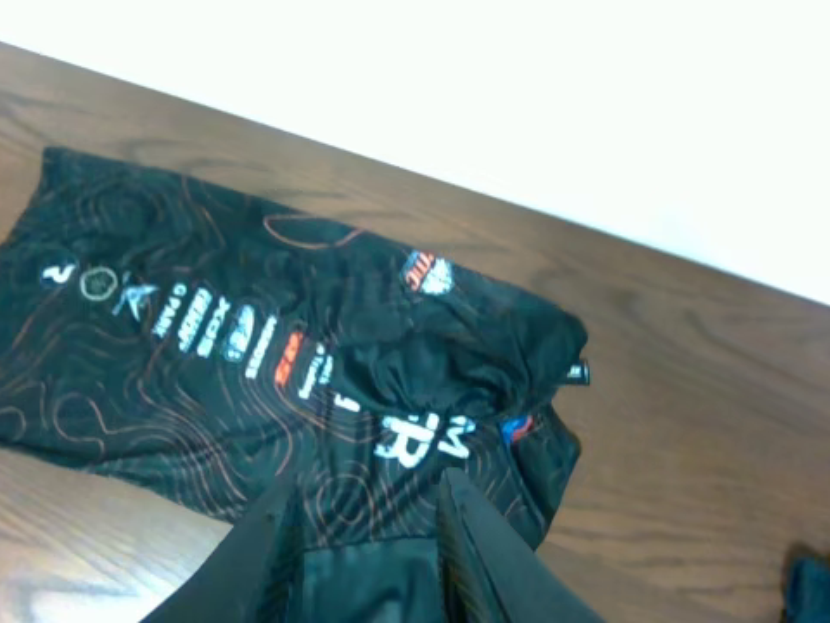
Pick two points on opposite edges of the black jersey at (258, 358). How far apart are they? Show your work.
Real size ≈ 34.0 cm
Endpoints: (207, 512), (306, 215)
Size in pixels = sqrt((306 - 207)^2 + (512 - 215)^2) = 313 px
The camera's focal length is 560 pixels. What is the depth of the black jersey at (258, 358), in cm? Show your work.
Distance = focal length * real size / size in pixels = 560 * 34.0 / 313 = 60.8 cm
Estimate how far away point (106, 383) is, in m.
0.582
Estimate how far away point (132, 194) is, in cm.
67.7
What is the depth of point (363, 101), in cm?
62.1
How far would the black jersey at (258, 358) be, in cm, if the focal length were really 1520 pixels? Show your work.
Distance = focal length * real size / size in pixels = 1520 * 34.0 / 313 = 165.1 cm
